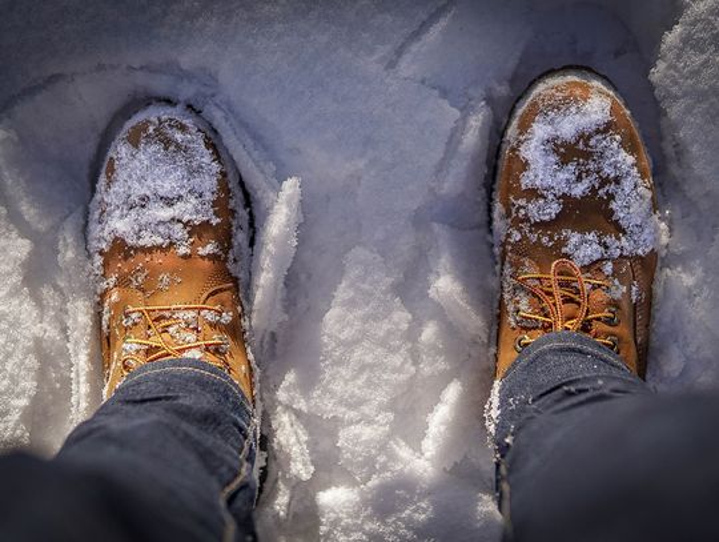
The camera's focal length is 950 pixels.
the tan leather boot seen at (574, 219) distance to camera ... 25.3 inches.
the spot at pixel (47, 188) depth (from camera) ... 25.7 inches.
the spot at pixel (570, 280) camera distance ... 25.0 inches.
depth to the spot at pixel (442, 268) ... 25.5 inches.
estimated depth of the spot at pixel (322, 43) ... 25.2 inches.
